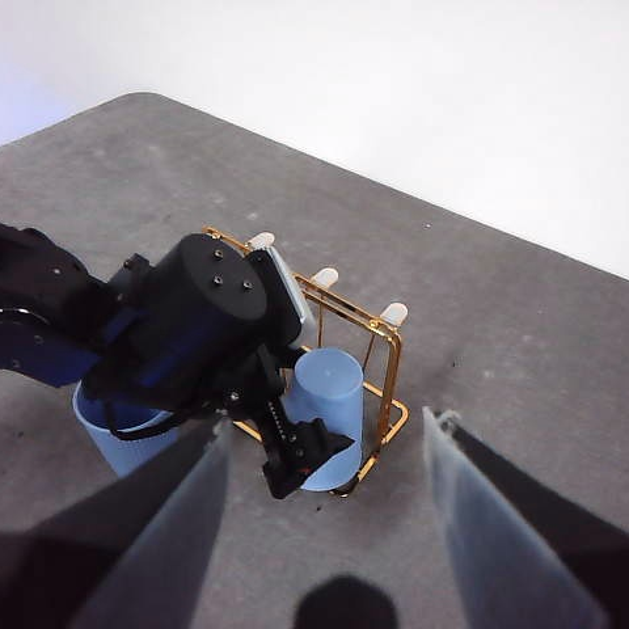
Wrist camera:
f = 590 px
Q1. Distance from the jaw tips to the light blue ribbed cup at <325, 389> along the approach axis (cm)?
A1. approx. 30.1 cm

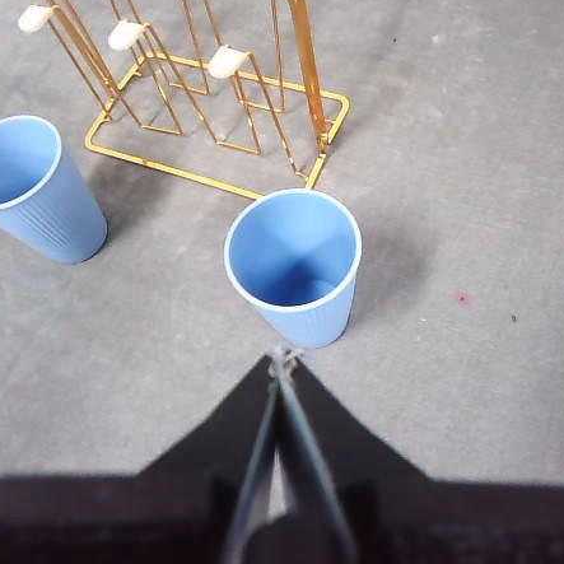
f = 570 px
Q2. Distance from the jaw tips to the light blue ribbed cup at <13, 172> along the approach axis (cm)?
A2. approx. 35.0 cm

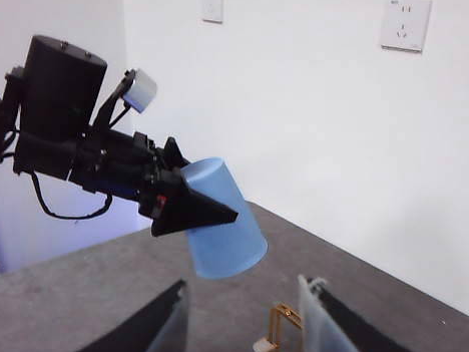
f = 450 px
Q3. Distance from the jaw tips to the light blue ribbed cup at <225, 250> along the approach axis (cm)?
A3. approx. 32.9 cm

